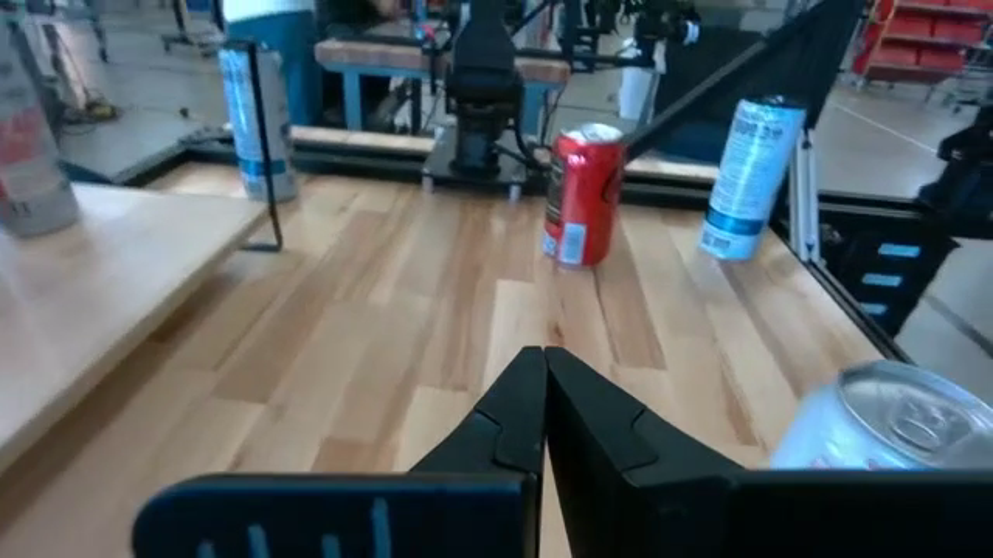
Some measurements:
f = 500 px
Width of the red can near (587, 149) please. (in cm) A rough figure will do. Say it as you would aloud.
Six centimetres
So how long's the red can near (587, 149)? (in cm) A rough figure will do. Say it as you would aloud.
Thirteen centimetres
Is it the white-and-blue can near (236, 56) or the white can near (39, 208) that's closer to the camera?
The white can
